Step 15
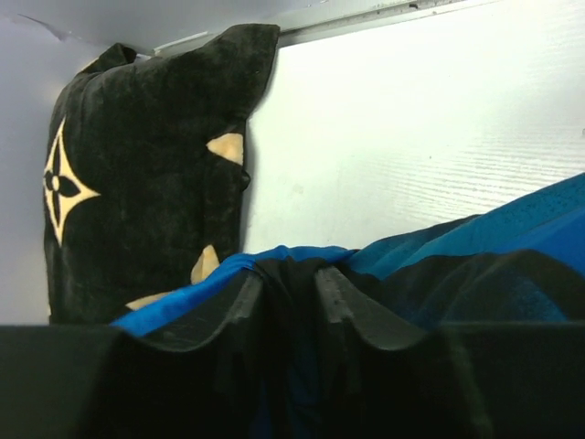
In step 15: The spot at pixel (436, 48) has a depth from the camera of twenty-seven centimetres.
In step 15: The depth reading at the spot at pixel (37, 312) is sixty-three centimetres.
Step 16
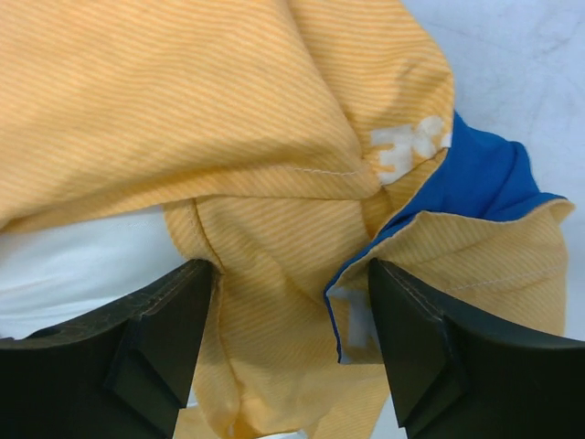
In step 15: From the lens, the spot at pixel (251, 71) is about forty centimetres away.
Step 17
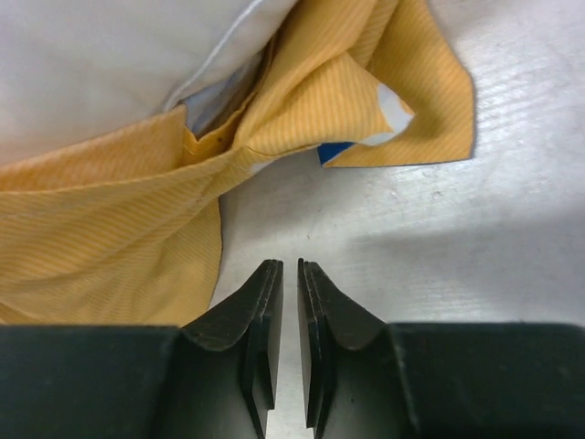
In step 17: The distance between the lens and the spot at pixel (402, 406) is three centimetres.
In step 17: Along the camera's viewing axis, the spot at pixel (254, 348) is six centimetres out.
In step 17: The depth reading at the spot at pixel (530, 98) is thirteen centimetres.
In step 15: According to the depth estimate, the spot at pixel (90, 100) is thirty-nine centimetres from the camera.
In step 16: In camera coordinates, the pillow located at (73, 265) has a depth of thirteen centimetres.
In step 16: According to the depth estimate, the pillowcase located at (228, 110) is eleven centimetres from the camera.
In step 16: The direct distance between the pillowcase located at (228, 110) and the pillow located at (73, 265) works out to eight centimetres.
